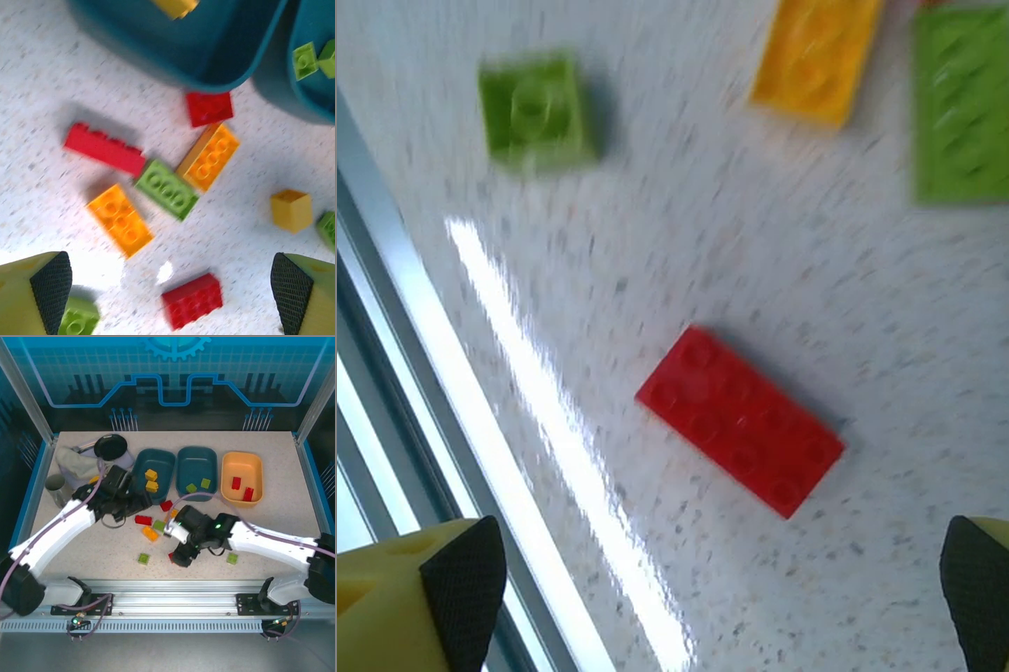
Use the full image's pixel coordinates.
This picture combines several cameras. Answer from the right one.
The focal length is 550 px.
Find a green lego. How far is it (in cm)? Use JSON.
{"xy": [538, 111], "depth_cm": 17.8}
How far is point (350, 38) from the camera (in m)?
0.202
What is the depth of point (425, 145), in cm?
20.1
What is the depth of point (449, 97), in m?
0.200
